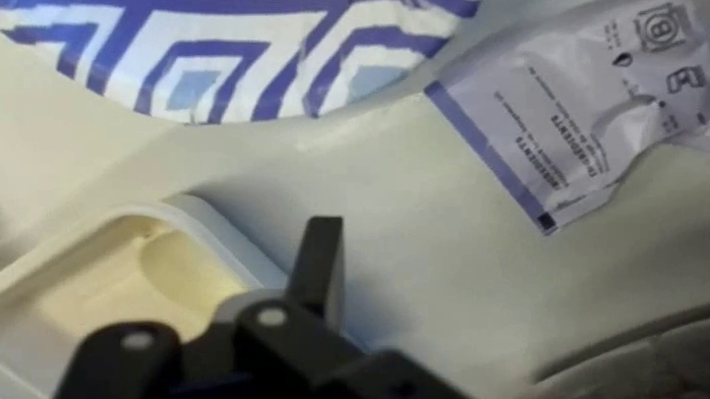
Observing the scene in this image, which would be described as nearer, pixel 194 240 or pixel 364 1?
pixel 364 1

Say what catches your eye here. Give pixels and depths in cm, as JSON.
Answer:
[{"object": "purple packet", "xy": [599, 89], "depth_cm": 20.3}]

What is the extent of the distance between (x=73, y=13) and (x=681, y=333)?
0.20 meters

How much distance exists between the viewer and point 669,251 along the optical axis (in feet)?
0.79

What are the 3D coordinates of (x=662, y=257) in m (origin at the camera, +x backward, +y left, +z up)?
(-0.242, -0.102, -0.019)

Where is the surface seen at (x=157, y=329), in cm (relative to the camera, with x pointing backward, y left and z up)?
(-11.4, 2.9, -1.9)

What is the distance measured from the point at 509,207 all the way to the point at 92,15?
0.447 ft

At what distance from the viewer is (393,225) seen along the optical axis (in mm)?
256

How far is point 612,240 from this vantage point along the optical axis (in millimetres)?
242

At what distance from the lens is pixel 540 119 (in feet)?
0.72

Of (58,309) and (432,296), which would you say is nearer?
(432,296)

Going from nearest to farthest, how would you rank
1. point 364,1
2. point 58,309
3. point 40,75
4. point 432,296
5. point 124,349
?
point 124,349 → point 364,1 → point 40,75 → point 432,296 → point 58,309

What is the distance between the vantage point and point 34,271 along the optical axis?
10.06 inches

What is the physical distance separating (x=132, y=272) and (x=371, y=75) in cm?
15.0

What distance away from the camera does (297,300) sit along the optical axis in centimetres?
12.6

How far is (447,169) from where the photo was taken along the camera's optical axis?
23.7 centimetres

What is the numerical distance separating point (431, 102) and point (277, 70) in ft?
0.18

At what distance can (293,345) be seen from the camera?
0.11m
